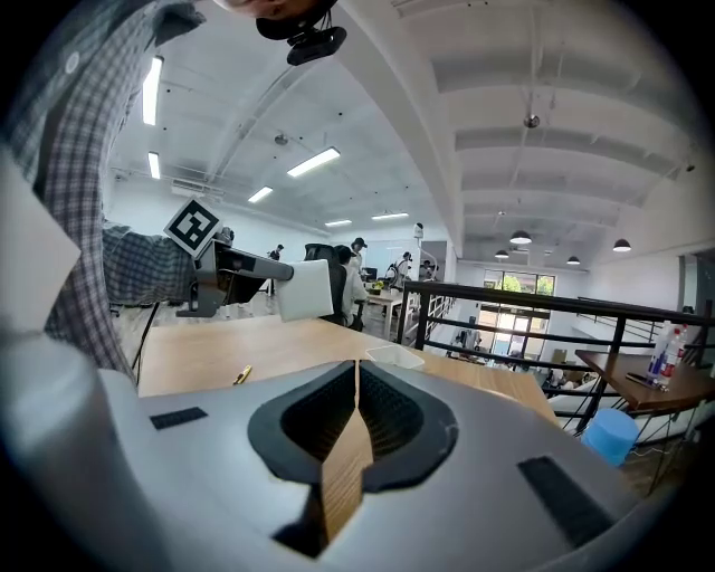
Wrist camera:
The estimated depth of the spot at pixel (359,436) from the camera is 240 mm.
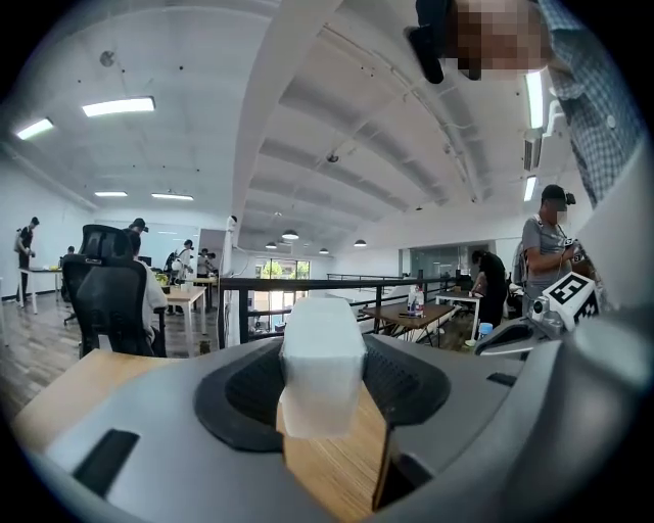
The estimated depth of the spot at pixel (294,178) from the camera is 3975 mm.
